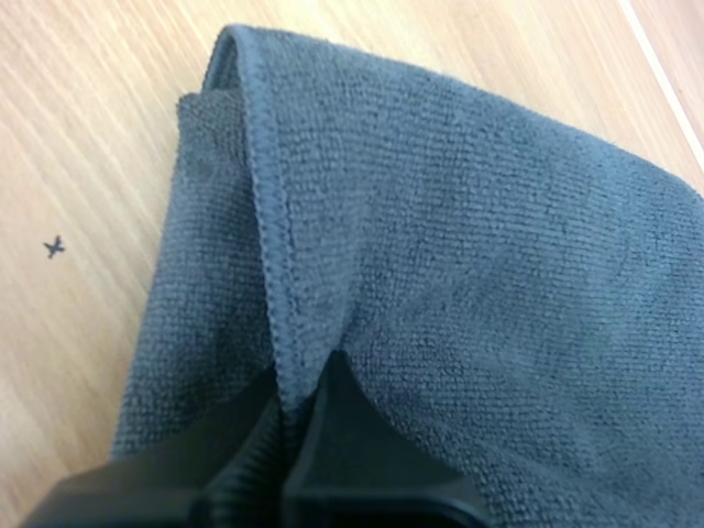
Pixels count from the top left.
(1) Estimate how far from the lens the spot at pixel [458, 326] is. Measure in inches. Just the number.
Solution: 5.5
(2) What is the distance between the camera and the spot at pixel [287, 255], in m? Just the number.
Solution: 0.098
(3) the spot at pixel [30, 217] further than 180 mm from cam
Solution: no
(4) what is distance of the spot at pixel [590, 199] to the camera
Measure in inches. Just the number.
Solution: 5.8
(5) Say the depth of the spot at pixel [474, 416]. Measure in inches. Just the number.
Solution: 5.2
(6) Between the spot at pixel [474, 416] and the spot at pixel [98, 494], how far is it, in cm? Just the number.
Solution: 11.1
